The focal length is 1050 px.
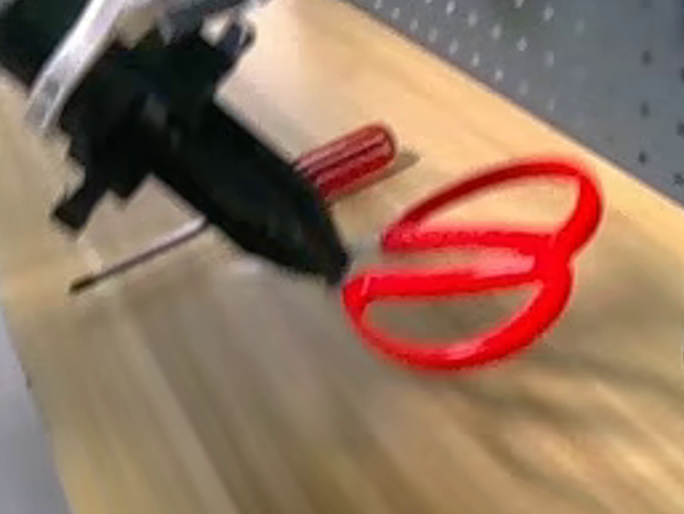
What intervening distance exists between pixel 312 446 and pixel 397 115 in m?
0.26

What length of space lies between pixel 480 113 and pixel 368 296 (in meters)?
0.19

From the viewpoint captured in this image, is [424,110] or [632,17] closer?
[632,17]

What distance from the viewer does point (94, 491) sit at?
38.8cm

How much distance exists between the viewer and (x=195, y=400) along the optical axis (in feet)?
1.39

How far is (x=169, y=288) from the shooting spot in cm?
49.4

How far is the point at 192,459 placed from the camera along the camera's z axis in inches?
15.52

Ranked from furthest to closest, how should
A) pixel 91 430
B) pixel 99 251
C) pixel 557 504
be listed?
pixel 99 251
pixel 91 430
pixel 557 504

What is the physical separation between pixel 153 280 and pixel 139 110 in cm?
16.9

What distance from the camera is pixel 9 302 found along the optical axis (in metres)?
0.51

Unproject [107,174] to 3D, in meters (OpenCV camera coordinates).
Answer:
(-0.083, -0.029, 0.368)

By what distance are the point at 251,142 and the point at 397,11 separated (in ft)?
1.07

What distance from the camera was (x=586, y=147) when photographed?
521mm

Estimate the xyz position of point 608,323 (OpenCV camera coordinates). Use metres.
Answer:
(0.102, 0.026, 0.415)

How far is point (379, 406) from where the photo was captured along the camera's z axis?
400 millimetres

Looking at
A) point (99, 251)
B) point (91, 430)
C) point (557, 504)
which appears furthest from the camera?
point (99, 251)

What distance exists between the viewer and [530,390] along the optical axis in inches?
15.47

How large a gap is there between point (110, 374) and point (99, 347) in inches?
0.93

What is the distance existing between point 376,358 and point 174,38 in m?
0.15

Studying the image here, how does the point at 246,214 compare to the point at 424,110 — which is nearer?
the point at 246,214

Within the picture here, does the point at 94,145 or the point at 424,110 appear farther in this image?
the point at 424,110

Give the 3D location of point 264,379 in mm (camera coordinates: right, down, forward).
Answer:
(-32, 50, 424)

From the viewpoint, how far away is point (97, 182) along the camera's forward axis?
0.37 m
